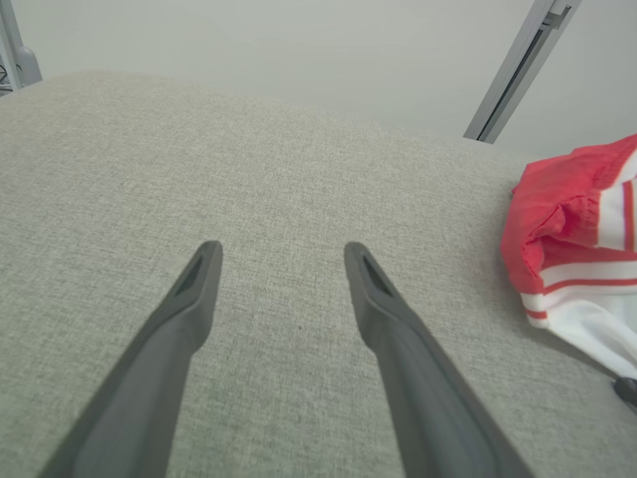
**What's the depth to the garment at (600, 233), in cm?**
I'd estimate 15.6cm.

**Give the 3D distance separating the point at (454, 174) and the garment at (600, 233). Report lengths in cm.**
14.3cm or so.

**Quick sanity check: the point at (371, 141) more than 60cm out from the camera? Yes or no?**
no

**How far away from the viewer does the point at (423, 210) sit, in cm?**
About 23.2cm.

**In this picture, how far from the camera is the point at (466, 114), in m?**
Looks like 0.648m.

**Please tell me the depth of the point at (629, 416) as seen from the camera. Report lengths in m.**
Estimated at 0.152m.

